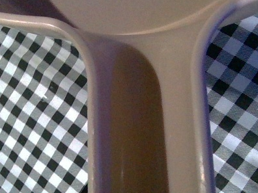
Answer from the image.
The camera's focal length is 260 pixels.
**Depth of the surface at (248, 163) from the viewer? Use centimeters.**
20.5 cm

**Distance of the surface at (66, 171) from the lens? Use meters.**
0.239 m

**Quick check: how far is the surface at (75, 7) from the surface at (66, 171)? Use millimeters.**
153 mm

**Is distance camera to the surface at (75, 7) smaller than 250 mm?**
Yep

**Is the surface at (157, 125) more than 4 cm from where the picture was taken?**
Yep

